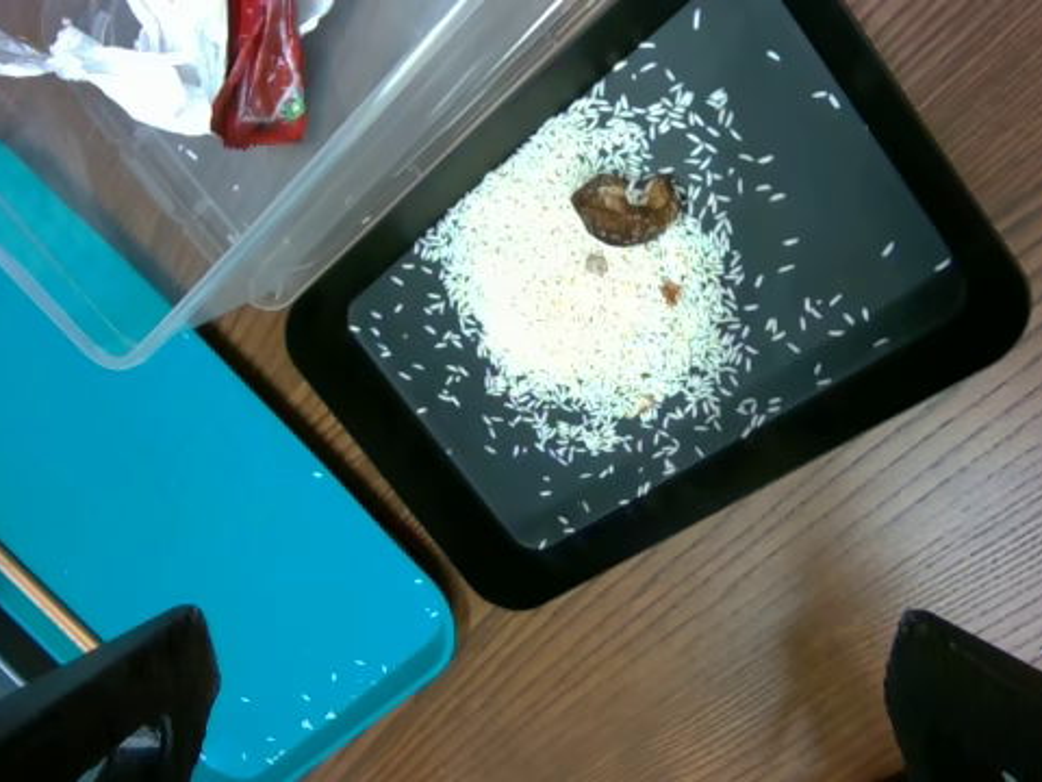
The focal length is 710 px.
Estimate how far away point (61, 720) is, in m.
0.067
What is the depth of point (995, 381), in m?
0.292
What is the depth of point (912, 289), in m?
0.289
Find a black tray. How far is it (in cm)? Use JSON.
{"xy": [498, 502], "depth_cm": 37.8}
